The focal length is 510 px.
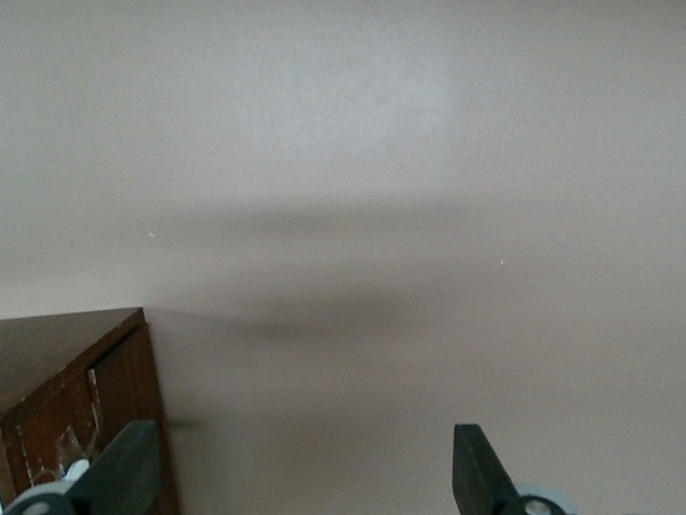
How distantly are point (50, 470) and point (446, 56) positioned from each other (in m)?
0.431

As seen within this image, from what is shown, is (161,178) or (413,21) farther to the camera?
(161,178)

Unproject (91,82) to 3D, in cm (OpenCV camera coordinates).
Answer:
(-22.1, -15.4, 43.5)

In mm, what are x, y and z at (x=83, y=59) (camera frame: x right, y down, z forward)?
(-226, -173, 431)

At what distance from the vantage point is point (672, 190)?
1.509ft

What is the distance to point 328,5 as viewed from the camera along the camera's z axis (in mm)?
421

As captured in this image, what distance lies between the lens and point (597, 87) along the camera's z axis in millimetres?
438

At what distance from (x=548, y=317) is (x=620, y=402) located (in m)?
0.122

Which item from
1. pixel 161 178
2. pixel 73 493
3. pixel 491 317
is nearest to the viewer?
pixel 73 493

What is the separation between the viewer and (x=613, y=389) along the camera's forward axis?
1.667ft

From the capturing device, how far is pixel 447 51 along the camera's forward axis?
43.0 cm

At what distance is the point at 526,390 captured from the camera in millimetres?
508

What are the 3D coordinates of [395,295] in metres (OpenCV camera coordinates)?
(0.050, 0.036, 0.483)

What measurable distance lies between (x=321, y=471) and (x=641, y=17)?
520 millimetres

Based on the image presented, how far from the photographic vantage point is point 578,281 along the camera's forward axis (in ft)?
1.577

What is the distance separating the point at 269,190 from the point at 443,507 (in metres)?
0.380

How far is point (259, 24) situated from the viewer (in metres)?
0.424

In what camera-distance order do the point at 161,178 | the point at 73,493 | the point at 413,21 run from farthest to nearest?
the point at 161,178 → the point at 413,21 → the point at 73,493

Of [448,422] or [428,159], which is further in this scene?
[448,422]

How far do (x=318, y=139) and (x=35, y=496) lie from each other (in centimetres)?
37.5

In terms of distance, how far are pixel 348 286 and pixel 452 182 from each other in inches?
5.37

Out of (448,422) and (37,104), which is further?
(448,422)

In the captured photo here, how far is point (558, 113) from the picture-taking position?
1.453 feet
